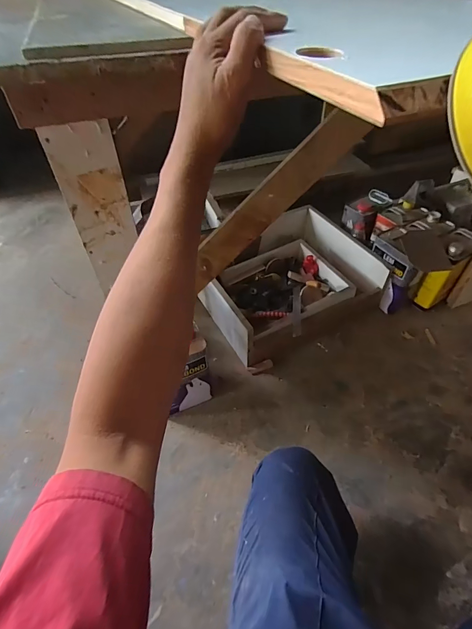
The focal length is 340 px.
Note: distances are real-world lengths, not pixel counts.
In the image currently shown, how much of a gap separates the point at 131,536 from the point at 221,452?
0.708 metres

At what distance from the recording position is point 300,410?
96.4 cm

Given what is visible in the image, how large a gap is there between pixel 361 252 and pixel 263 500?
0.849 m

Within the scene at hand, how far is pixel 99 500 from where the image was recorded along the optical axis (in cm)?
21.2

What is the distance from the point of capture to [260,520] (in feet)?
1.845

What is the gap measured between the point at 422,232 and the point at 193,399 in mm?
844

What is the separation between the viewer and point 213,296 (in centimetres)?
108.5

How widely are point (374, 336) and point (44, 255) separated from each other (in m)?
1.395

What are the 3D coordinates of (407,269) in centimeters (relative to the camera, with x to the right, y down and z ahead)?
(52.9, -13.8, 105.4)

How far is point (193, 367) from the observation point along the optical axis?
2.764 ft

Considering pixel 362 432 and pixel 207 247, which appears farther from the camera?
pixel 362 432

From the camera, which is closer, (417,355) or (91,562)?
(91,562)

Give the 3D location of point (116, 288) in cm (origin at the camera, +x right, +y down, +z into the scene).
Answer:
(-9.8, -2.1, 28.0)

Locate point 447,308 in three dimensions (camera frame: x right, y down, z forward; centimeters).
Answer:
(74.4, -2.0, 120.5)

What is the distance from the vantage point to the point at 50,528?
0.197 metres

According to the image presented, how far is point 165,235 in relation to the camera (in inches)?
11.19

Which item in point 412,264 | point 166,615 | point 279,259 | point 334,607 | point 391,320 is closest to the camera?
point 334,607

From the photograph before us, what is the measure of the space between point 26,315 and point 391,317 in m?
1.299

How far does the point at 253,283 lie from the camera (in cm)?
119.8

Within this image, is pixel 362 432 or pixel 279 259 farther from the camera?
pixel 279 259

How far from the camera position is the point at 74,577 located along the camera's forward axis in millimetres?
182

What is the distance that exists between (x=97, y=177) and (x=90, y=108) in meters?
0.104

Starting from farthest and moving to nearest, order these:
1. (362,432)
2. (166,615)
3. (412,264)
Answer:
(412,264)
(362,432)
(166,615)
